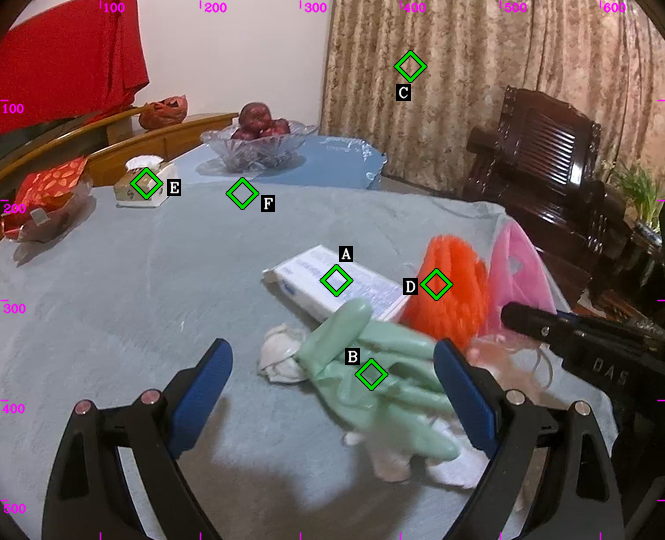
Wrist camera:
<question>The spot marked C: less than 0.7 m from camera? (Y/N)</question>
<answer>N.</answer>
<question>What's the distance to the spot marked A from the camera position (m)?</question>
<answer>It's 0.216 m away.</answer>
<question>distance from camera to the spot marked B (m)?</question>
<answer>0.150 m.</answer>
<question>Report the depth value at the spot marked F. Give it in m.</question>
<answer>Depth: 0.418 m.</answer>
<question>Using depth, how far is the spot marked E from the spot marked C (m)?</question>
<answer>It comes to 2.079 m.</answer>
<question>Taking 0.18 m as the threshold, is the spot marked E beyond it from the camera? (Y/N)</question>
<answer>Y.</answer>
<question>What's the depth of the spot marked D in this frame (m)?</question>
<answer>It's 0.170 m away.</answer>
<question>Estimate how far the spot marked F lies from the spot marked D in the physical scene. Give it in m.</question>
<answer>Close to 0.356 m.</answer>
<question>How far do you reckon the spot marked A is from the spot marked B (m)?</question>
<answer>roughly 0.087 m</answer>
